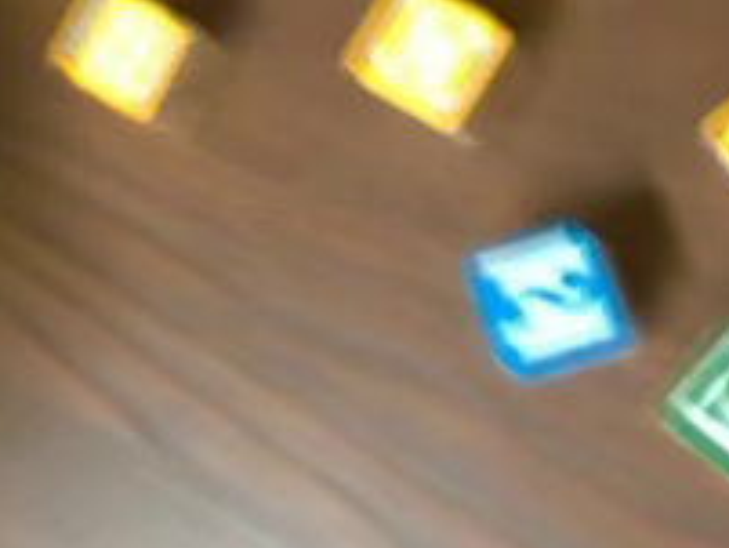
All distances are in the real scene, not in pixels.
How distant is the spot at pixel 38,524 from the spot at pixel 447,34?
~197 mm
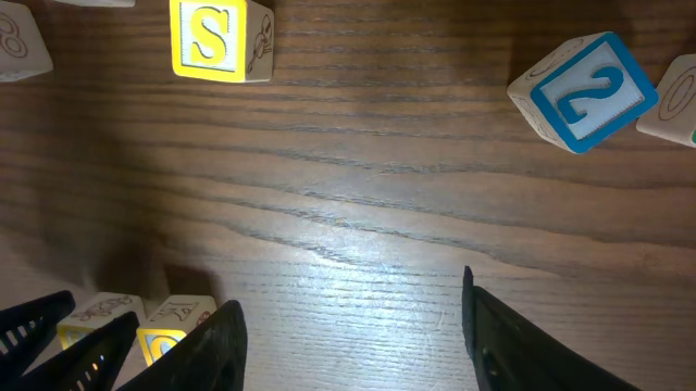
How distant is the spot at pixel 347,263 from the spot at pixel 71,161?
~162 mm
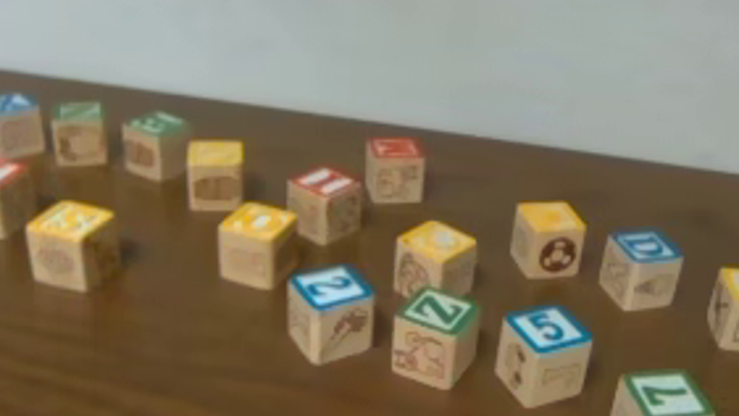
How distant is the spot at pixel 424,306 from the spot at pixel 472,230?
~132 mm
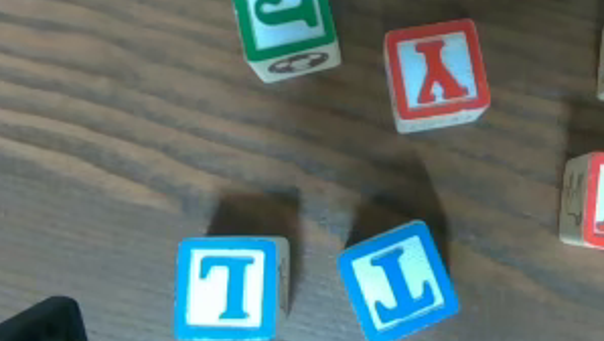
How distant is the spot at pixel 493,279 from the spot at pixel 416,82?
~76 mm
